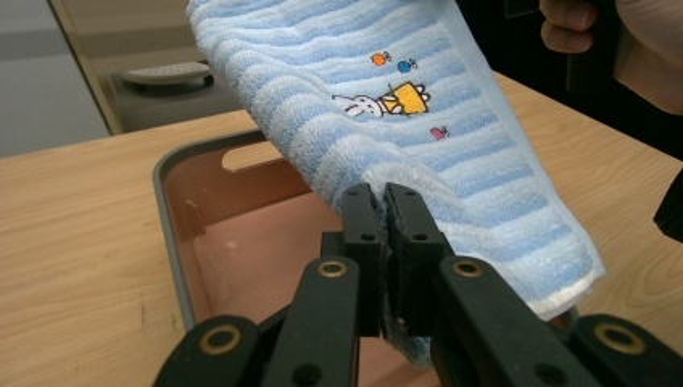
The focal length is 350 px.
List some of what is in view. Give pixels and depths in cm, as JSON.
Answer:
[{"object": "towel", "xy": [418, 121], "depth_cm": 18.9}]

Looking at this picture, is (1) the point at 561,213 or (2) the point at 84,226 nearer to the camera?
(1) the point at 561,213

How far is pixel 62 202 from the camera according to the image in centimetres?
36.1

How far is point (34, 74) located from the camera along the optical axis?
1061mm

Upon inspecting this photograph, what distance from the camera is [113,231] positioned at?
1.111ft

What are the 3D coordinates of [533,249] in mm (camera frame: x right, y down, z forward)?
(89, 26, 161)

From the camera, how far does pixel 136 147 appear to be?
1.429ft

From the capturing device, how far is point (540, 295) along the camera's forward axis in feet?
0.47

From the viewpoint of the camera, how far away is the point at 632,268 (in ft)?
1.07

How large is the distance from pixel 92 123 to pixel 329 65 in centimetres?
136.2

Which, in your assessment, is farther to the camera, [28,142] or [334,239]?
[28,142]

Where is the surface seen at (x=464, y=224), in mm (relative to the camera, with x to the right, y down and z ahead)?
(55, 14, 157)

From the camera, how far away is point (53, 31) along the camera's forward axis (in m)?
1.04

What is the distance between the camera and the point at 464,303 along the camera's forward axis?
0.06 m

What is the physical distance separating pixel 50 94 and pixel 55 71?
0.08 m

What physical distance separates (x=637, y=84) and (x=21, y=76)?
144.3 cm

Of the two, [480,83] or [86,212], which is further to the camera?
[86,212]

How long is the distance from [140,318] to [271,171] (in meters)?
0.17
